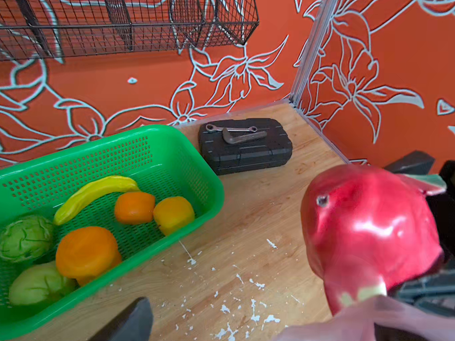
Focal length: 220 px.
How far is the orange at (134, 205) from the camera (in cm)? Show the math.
Physical size ≈ 5.8 cm
Edge pixels: (134, 192), (134, 224)
Size in the image = 224 - 192 = 32 px
Depth = focal length * physical size / size in the image = 220 * 5.8 / 32 = 39.9 cm
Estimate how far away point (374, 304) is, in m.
0.098
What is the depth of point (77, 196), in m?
0.446
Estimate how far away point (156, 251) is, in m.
0.360
